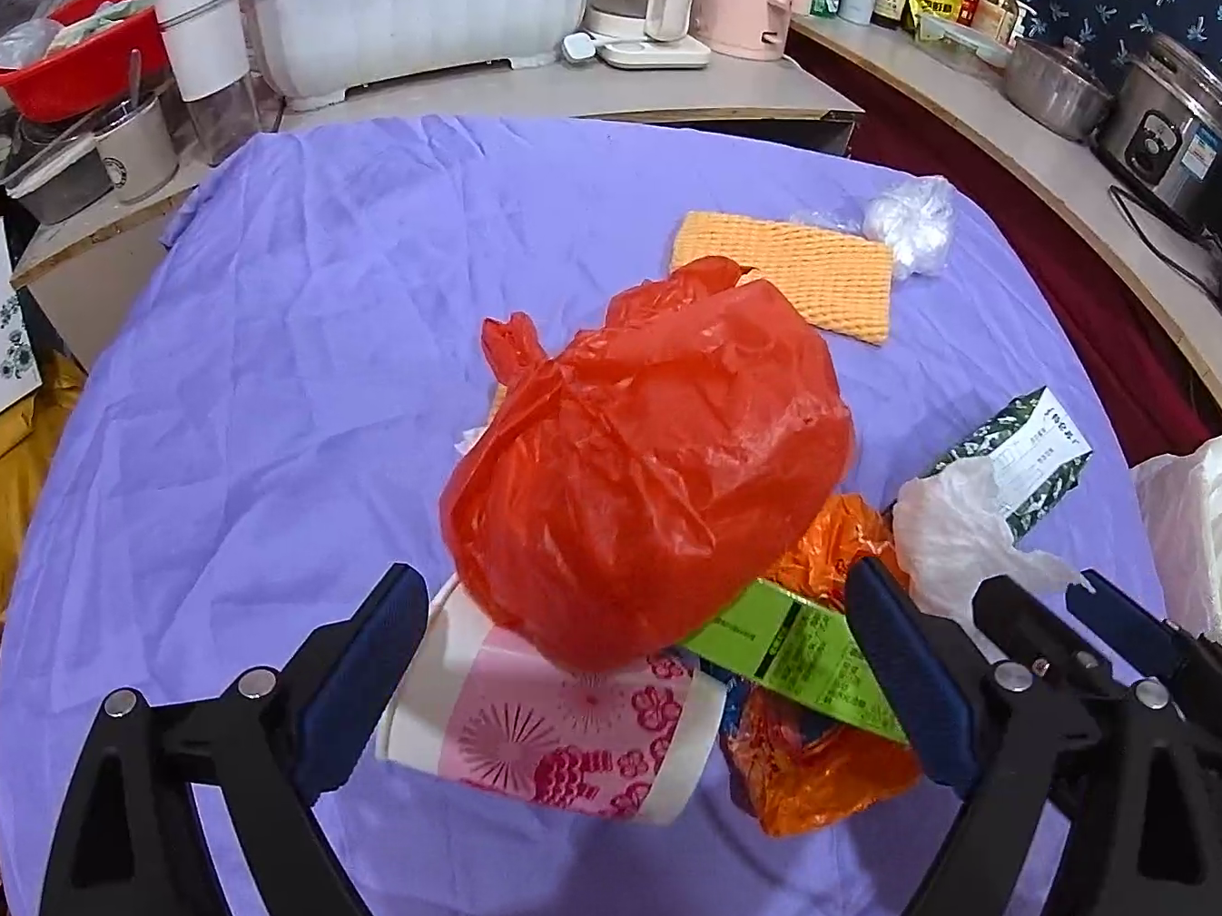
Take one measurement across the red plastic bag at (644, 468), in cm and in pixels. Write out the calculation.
Real span ~ 7.0 cm
Edges: (604, 326), (691, 631)
Span in pixels = sqrt((691 - 604)**2 + (631 - 326)**2) = 317 px
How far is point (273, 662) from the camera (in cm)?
16.2
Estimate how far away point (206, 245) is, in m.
0.29
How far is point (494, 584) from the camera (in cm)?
12.1
